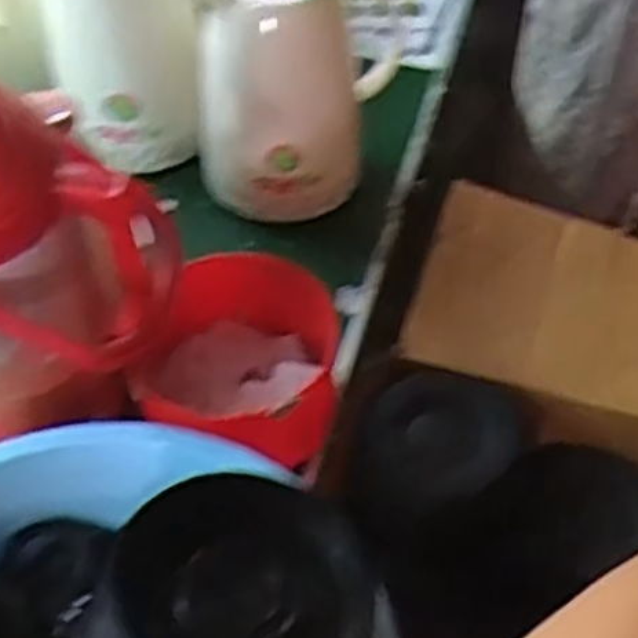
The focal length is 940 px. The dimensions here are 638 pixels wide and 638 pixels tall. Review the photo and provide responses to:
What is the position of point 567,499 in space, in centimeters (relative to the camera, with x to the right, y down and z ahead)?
(23.6, 17.2, 87.3)

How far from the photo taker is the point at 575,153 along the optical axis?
133.5cm

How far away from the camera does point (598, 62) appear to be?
3.824 ft

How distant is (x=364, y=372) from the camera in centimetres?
89.0

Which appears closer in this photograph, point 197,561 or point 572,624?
point 572,624

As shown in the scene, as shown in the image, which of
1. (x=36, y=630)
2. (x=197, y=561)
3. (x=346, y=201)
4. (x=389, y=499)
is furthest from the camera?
(x=346, y=201)

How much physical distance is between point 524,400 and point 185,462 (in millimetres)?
382

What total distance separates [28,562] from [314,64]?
20.59 inches

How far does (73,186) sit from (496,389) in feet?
1.56

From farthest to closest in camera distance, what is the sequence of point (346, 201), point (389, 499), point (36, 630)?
1. point (346, 201)
2. point (389, 499)
3. point (36, 630)

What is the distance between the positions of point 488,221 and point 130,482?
50.6 cm

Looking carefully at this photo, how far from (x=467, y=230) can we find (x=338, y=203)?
0.465 feet

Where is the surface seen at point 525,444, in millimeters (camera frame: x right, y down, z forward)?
(208, 126, 929)

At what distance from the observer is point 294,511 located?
0.59 metres

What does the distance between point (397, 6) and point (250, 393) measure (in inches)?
27.02

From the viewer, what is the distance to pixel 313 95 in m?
0.94

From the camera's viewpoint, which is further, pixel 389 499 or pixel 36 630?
pixel 389 499

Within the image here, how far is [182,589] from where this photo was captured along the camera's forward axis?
21.72 inches

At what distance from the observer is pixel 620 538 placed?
33.42 inches

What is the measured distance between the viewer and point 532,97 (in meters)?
1.32

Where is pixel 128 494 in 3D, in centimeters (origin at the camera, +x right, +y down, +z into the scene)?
(-13.5, 12.4, 66.8)

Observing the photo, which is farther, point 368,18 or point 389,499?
point 368,18

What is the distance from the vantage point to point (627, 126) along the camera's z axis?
1.23 meters
